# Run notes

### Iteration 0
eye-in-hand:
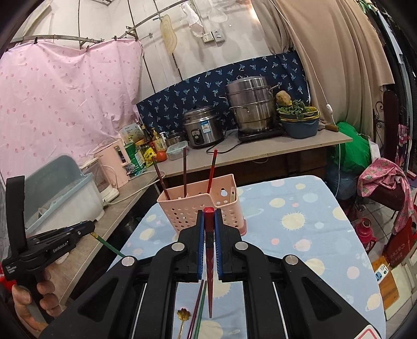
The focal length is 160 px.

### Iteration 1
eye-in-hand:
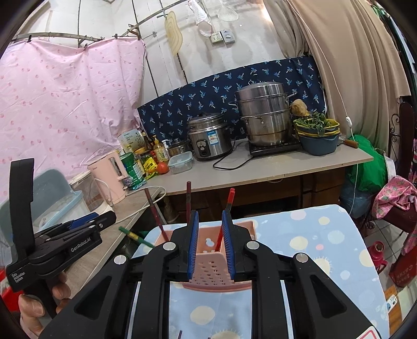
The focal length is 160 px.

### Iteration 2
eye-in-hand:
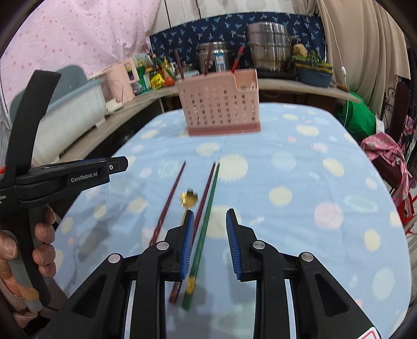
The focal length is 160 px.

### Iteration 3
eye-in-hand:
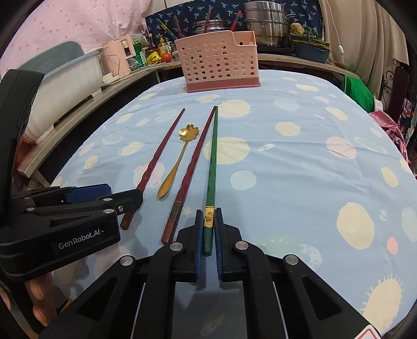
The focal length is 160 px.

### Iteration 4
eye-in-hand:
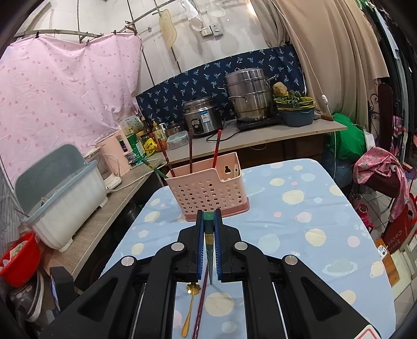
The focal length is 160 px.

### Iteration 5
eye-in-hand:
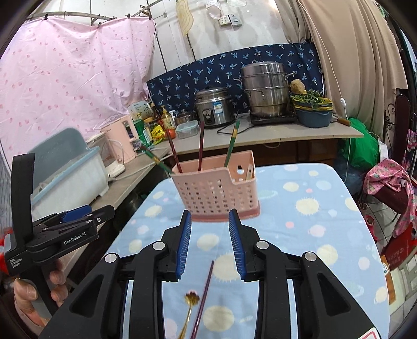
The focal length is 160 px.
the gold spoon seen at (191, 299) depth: 224 mm
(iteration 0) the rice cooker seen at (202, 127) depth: 1002 mm
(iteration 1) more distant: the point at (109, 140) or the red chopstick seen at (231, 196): the point at (109, 140)
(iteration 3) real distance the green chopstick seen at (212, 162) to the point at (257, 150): 53 mm
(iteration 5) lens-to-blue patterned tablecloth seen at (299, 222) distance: 313 mm
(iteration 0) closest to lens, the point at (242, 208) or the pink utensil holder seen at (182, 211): the pink utensil holder seen at (182, 211)
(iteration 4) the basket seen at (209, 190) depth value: 390 mm
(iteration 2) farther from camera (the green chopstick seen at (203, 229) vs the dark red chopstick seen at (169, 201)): the dark red chopstick
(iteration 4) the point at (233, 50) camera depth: 1061 mm
